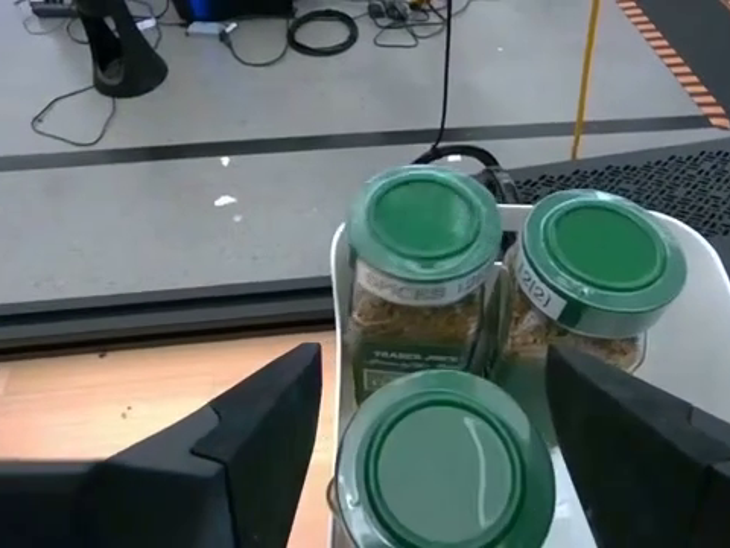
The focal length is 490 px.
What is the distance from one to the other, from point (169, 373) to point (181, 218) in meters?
1.282

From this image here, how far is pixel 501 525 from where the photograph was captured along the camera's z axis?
92 mm

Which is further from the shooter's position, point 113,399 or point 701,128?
point 701,128

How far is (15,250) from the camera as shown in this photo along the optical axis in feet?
4.471

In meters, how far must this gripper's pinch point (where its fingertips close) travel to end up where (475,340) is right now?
0.050

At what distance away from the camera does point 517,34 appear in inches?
80.76

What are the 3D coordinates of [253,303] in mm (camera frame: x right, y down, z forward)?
(-53, 14, 238)

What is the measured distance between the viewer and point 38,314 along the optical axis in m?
0.231

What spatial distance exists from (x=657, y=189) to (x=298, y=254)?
0.890m

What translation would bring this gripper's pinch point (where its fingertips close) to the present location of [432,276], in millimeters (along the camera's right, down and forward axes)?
(2, -18, 22)

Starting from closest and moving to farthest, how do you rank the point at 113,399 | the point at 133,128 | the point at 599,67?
the point at 113,399
the point at 133,128
the point at 599,67

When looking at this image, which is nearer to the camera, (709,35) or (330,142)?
(330,142)

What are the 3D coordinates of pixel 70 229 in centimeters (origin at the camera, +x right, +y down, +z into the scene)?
(-81.7, -12.5, 140.4)

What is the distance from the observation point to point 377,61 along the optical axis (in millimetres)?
1905

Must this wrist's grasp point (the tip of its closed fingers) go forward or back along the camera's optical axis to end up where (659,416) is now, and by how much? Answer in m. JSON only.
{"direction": "back", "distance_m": 0.040}

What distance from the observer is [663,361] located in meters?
0.200

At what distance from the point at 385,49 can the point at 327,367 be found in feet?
6.435

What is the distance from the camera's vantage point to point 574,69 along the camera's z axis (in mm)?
1899

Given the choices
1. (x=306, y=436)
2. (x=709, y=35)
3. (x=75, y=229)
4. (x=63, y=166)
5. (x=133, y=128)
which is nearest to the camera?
(x=306, y=436)

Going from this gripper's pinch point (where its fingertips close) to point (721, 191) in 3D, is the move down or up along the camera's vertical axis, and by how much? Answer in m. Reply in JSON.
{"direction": "up", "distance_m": 0.139}

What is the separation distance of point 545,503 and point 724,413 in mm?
119

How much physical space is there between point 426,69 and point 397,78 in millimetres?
130

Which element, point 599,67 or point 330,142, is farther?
point 599,67

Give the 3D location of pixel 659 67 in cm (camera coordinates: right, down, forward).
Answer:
(118.1, -82.7, 191.1)

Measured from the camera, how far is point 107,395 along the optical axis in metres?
0.227

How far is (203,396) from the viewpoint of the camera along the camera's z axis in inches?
8.94

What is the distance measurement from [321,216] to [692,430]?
1385 mm
